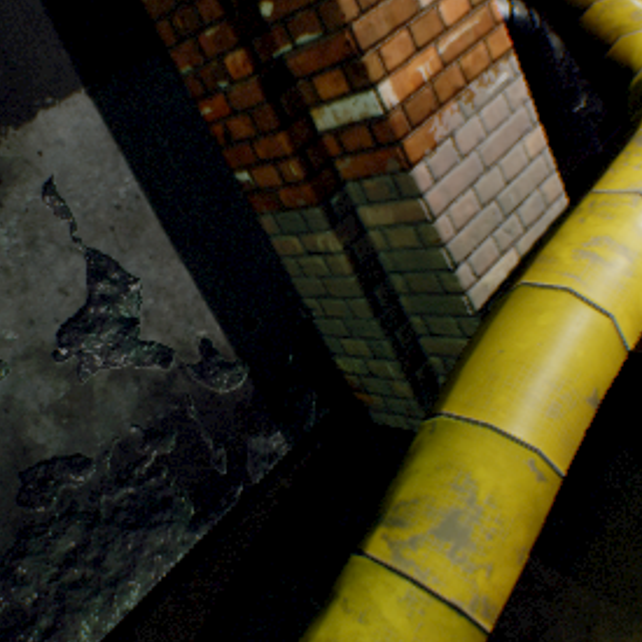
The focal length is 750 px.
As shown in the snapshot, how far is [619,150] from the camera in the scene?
3053 mm

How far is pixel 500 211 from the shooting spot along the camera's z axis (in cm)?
270

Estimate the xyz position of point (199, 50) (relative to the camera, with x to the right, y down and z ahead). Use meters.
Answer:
(-0.41, -0.88, 2.43)

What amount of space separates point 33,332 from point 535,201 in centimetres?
181

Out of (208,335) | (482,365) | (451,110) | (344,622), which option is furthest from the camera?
(208,335)

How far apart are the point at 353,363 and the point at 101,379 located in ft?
3.32

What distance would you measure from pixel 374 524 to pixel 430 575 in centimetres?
26

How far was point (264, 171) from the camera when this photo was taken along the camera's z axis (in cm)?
260

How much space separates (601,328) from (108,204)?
1.59 m

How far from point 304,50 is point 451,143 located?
56 centimetres

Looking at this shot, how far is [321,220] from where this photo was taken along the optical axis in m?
2.57

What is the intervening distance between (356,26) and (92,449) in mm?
1573

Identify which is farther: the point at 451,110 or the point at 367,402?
the point at 367,402

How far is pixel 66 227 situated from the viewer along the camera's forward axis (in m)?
2.36

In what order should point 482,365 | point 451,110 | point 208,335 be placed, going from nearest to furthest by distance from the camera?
point 482,365, point 451,110, point 208,335

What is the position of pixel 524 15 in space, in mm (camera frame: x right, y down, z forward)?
(1408, -2190, 5748)

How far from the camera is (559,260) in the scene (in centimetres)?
250

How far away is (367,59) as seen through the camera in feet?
7.46

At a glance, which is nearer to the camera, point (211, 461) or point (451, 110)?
point (451, 110)

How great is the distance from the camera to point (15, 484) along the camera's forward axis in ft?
7.47

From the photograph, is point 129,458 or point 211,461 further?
point 211,461

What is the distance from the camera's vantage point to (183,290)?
2668 mm

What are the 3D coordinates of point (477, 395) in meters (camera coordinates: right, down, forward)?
(0.44, 0.22, 2.26)
